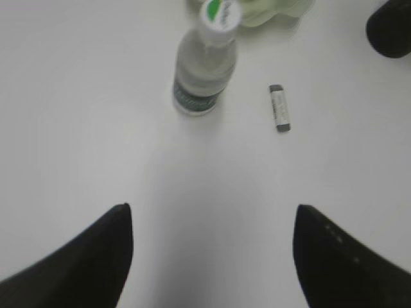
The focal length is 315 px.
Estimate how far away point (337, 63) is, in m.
0.443
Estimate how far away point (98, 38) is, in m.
0.393
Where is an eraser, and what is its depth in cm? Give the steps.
Position in the image: (278, 107)
Opposite edges: (276, 85), (284, 132)
Span in the image = √((284 - 276)² + (132 - 85)²) = 48 px
Real span ≈ 6.3 cm
Depth = focal length · real span / span in the image = 315 · 6.3 / 48 = 41.3 cm
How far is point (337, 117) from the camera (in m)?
0.427
